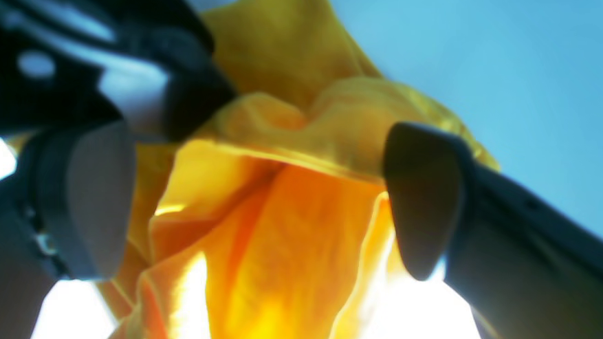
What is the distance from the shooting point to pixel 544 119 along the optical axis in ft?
1.06

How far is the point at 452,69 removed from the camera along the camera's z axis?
0.31m

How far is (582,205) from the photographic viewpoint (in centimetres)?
32.5

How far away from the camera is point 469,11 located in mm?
315

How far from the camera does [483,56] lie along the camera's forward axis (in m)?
0.31

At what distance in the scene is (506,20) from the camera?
0.32 meters
